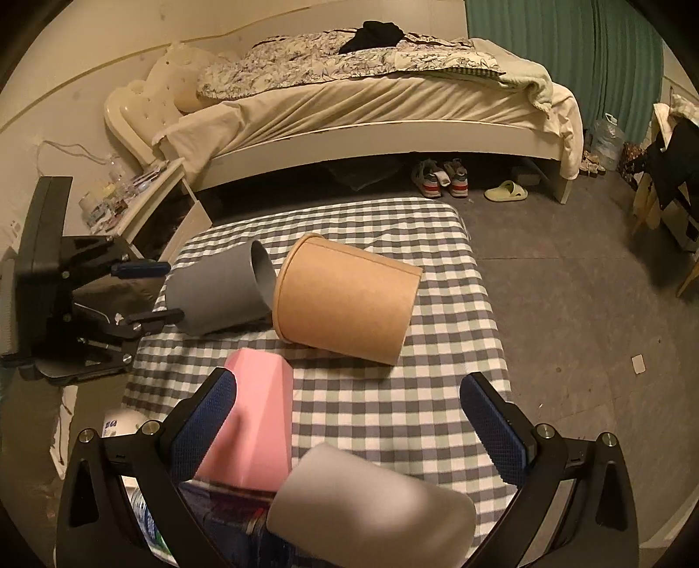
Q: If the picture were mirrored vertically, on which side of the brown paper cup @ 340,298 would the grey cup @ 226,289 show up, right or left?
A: left
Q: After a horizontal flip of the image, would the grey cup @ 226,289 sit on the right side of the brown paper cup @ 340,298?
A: yes
